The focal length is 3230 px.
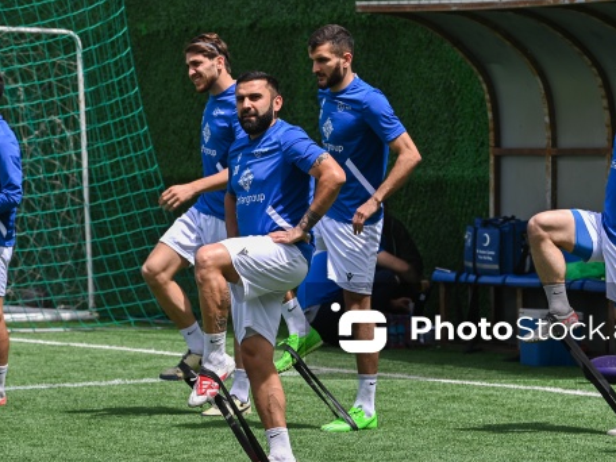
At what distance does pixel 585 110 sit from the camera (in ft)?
82.8

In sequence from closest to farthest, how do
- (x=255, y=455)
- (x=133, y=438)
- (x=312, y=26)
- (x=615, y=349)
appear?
(x=255, y=455) → (x=133, y=438) → (x=615, y=349) → (x=312, y=26)

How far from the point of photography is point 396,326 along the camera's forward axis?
26165 mm

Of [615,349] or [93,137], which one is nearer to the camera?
[615,349]

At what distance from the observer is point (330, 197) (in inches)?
561

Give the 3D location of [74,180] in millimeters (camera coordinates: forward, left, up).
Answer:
(33382, 2412, 524)

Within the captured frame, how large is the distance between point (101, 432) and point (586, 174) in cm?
898

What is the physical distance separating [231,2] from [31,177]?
3207 mm

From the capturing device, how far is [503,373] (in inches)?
898

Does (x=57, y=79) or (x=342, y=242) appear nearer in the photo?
(x=342, y=242)

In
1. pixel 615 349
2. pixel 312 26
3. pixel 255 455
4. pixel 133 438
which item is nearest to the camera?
pixel 255 455

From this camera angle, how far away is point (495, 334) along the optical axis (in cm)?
2617

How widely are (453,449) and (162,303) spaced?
3971mm

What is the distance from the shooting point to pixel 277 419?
546 inches

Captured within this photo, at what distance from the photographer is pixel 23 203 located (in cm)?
3375

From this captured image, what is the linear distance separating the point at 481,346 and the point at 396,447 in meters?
10.1

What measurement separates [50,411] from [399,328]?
7.78m

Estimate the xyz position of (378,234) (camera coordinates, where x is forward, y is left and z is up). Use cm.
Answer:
(1766, -39, -2)

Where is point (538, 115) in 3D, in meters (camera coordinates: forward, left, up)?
(25.99, -1.85, 0.93)

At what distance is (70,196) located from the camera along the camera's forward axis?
3329 centimetres

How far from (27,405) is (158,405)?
782mm

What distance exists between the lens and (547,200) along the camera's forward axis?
1017 inches

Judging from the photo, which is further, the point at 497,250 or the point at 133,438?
the point at 497,250
